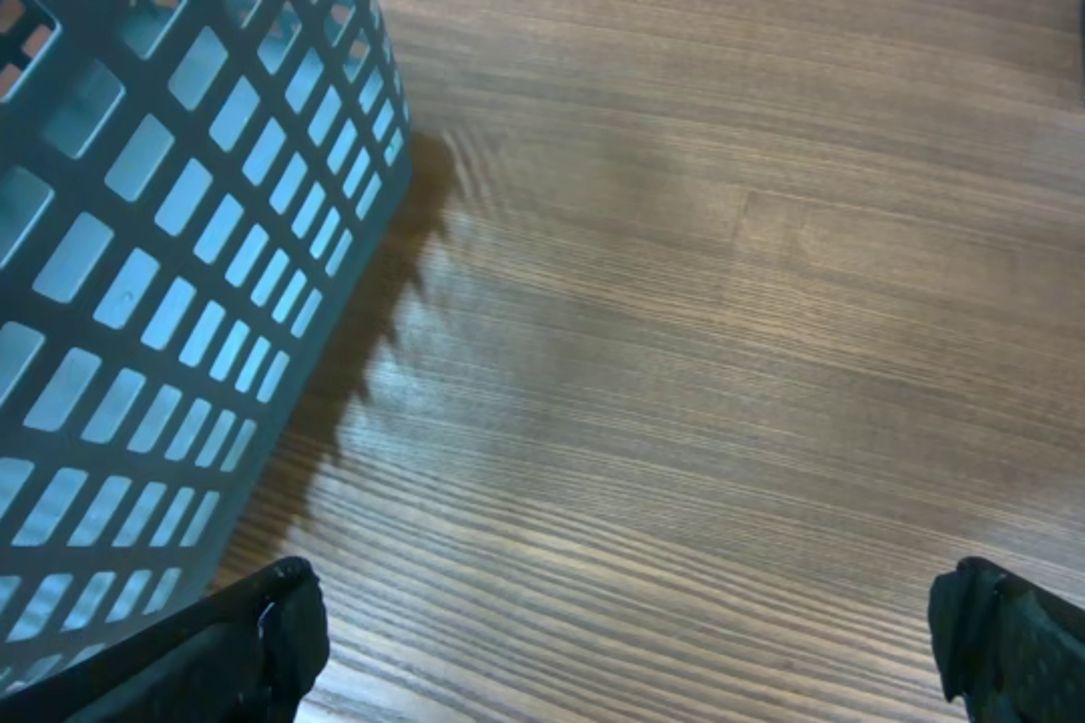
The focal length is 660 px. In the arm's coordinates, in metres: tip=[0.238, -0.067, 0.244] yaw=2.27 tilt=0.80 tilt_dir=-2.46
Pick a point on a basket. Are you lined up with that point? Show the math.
Basket: pixel (201, 117)
Where the gripper would land, going straight down: (629, 595)
Error right in the image ≈ -0.147 m
Error up in the image ≈ 0.151 m
Image right, in the arm's axes = (cos(yaw), sin(yaw)) = (cos(2.27), sin(2.27)) = (-0.644, 0.765)
Image up, in the arm's axes = (-sin(yaw), cos(yaw)) = (-0.765, -0.644)
Move = error right × image right + error up × image up = -0.147 × (-0.644, 0.765) + 0.151 × (-0.765, -0.644) = (-0.021, -0.210) m
Goal = tip + move = (0.238, -0.067) + (-0.021, -0.210) = (0.217, -0.277) m
Distance to move = √((-0.021)² + (-0.210)²) = 0.211 m
Lined up (within 0.02 m)? 0.211 ≥ 0.02, so no
